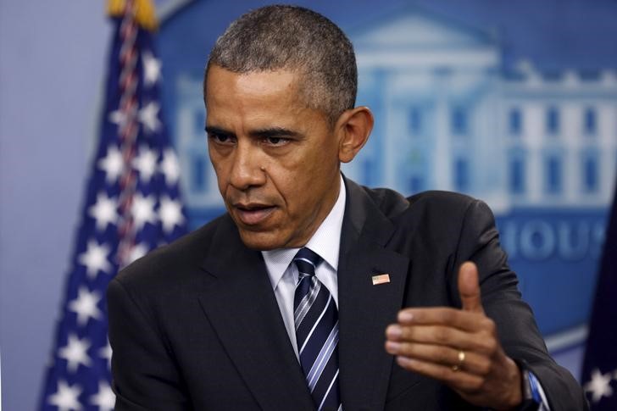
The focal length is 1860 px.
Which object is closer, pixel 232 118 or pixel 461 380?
pixel 461 380

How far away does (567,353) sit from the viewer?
322 inches

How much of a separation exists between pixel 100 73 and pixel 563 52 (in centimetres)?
212

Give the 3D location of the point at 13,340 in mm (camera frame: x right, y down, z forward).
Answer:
(-1342, 614, 8484)

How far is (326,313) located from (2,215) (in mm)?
4461

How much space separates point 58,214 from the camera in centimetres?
853

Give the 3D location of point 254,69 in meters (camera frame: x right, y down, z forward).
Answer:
(-0.12, -0.29, 4.01)

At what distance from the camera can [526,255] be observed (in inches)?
322

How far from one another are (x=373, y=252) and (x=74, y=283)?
11.2ft

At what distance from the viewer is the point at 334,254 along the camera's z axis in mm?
4469

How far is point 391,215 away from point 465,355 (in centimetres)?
152

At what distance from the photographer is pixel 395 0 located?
838 cm

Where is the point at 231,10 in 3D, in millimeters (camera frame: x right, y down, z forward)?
(-345, -876, 8367)

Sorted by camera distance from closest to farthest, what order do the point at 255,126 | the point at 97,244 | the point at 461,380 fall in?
the point at 461,380 → the point at 255,126 → the point at 97,244

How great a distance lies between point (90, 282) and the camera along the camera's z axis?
7.62m

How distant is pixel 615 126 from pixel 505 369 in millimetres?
5018

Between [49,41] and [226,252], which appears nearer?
[226,252]

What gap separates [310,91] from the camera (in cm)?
416

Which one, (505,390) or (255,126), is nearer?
(505,390)

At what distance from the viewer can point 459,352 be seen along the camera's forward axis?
125 inches

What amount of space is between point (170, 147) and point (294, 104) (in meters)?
3.85

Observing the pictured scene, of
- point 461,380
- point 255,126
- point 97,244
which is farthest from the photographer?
point 97,244

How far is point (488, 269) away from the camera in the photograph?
4297 millimetres
